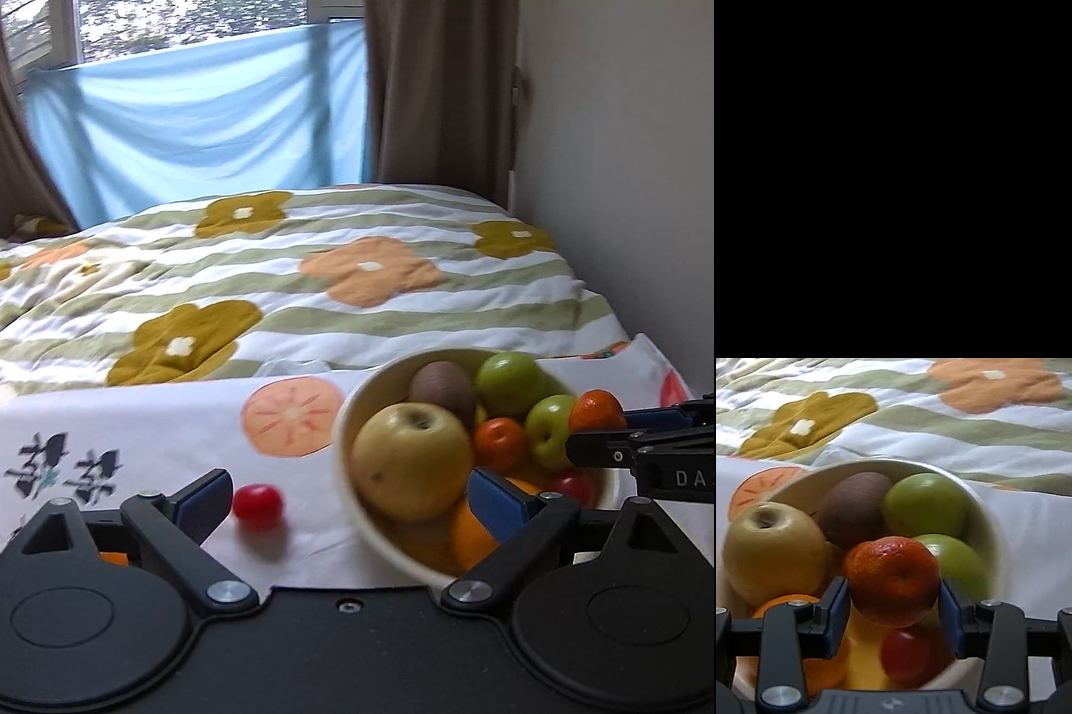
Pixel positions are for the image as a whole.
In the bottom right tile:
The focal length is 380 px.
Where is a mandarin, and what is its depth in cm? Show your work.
Pixel: (893, 578)
Edge pixels: (882, 538), (908, 626)
Apparent size = √((908 − 882)² + (626 − 538)²) = 92 px
True size ≈ 3.4 cm
Depth = focal length × true size ÷ apparent size = 380 × 3.4 ÷ 92 = 14.0 cm
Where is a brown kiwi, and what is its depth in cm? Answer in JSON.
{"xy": [855, 507], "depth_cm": 26.1}
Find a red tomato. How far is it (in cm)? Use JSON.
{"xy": [911, 654], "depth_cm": 19.1}
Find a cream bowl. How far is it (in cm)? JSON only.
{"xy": [982, 510], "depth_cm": 24.3}
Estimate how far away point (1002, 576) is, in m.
0.208
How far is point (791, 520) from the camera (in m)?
0.234
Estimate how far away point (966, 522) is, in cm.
24.5
